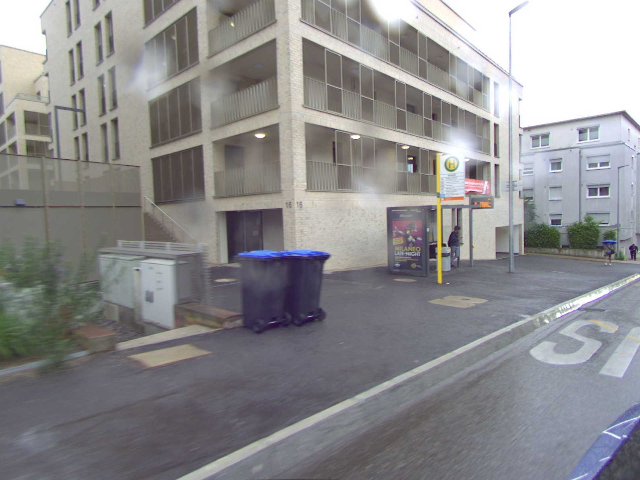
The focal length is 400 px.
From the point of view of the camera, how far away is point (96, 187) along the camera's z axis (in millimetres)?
13330

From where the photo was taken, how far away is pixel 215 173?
1672 cm

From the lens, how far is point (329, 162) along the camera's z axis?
17723 mm

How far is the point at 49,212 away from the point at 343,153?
10.5m

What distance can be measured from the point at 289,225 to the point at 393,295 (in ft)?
19.5

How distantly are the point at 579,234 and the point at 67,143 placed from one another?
45.7m

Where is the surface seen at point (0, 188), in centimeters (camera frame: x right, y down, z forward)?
(-926, -144, 1098)

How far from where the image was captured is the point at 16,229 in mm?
13174

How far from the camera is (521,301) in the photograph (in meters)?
8.89

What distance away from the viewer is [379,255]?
701 inches

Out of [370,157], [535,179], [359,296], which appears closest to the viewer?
[359,296]

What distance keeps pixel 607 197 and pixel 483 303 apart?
40319 millimetres

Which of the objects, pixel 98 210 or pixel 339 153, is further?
pixel 339 153

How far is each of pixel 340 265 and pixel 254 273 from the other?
10433mm

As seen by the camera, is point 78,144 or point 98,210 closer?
point 98,210

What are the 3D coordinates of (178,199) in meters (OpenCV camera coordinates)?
(-7.02, -1.93, 19.22)

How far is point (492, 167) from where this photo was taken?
28940mm

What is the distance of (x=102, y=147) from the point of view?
24706mm

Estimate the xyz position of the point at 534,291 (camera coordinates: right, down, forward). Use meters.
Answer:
(5.61, 1.28, 10.79)

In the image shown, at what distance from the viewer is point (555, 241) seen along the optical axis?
40.3m

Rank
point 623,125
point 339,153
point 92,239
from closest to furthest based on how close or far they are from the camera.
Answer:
point 92,239 → point 339,153 → point 623,125

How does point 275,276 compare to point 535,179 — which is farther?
point 535,179

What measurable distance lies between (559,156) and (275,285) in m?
44.6
